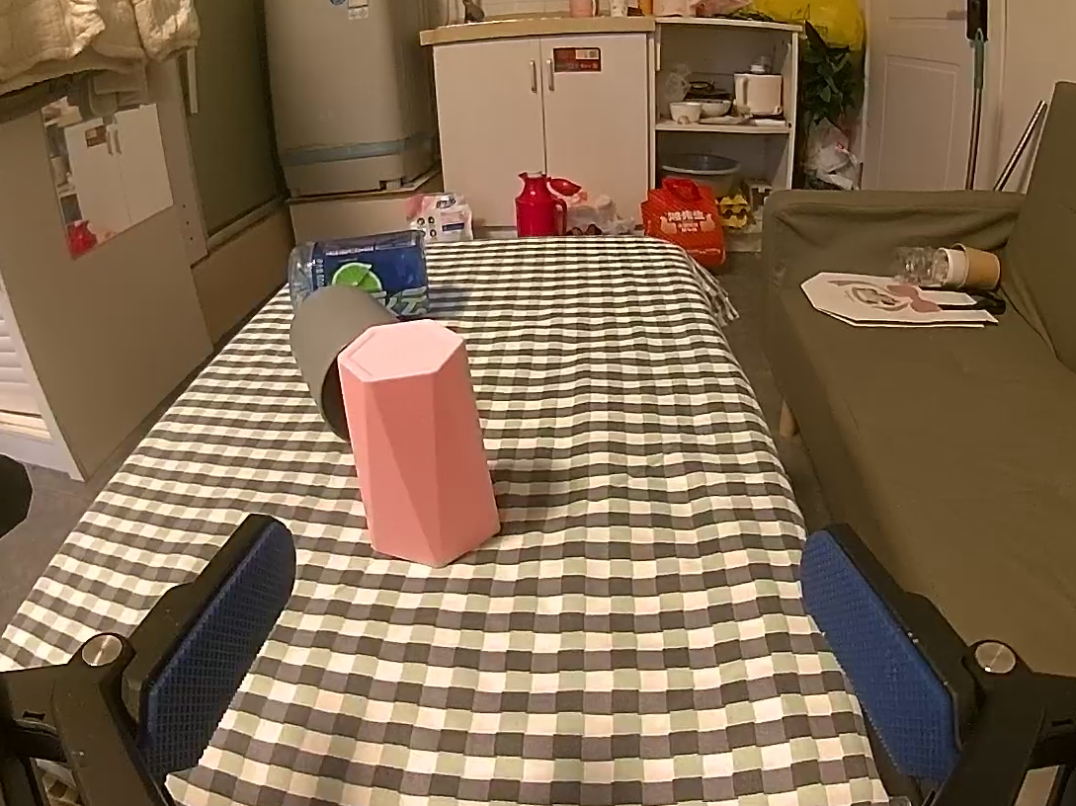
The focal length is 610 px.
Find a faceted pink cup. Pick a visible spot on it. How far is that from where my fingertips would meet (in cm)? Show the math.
Where the fingertips would meet: at (556, 514), depth ≈ 12.9 cm
Faceted pink cup: at (416, 439), depth ≈ 23.5 cm
Forward = object depth - fingertip depth = 23.5 - 12.9 = 10.6 cm
Right of the fingertips ≈ -5.4 cm
Down from the fingertips ≈ 0.0 cm
Total distance = sqrt(forward^2 + right^2 + down^2) = sqrt(10.6^2 + (-5.4)^2 + 0.0^2) = 11.9 cm
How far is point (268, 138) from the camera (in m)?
1.906
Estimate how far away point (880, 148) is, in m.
1.831
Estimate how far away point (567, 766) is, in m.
0.172
